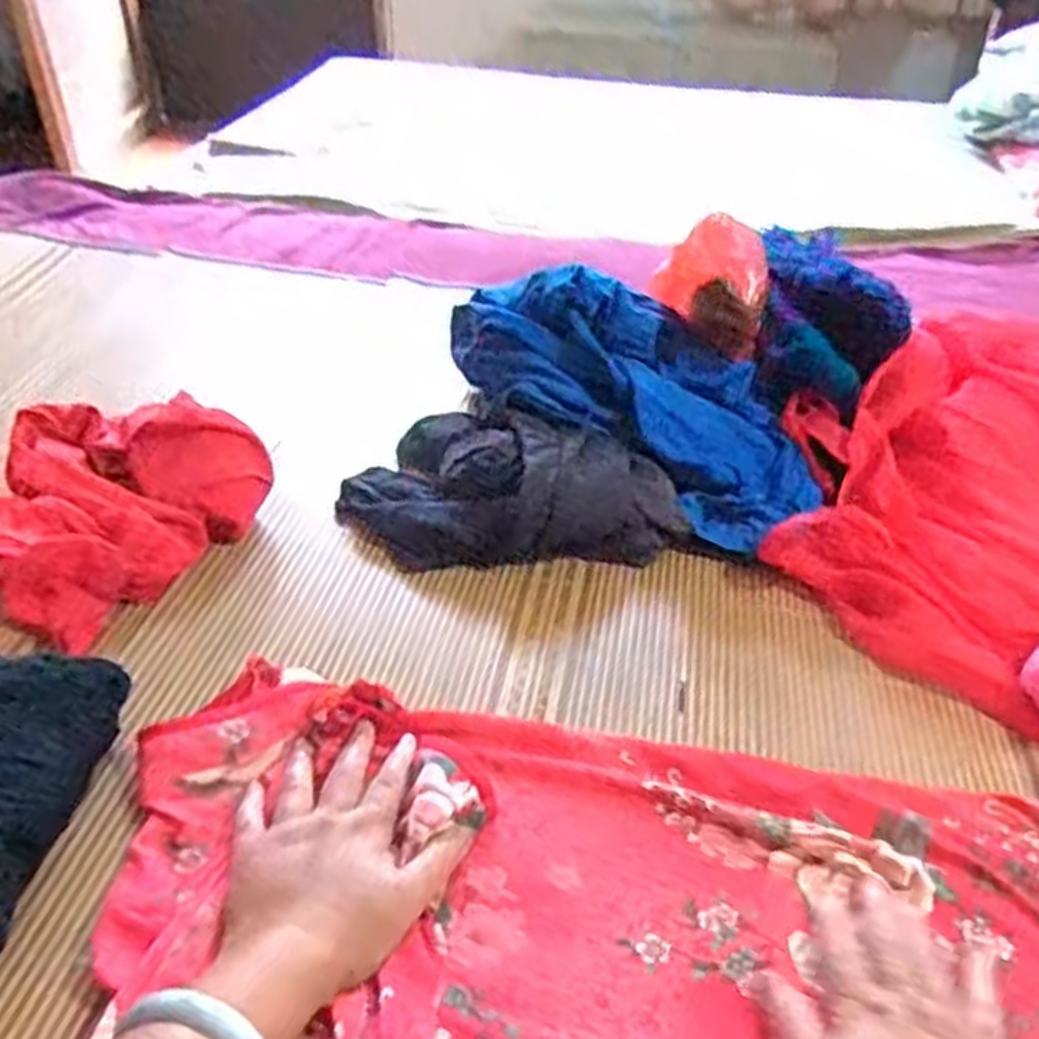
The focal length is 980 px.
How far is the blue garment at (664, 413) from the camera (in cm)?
85.4
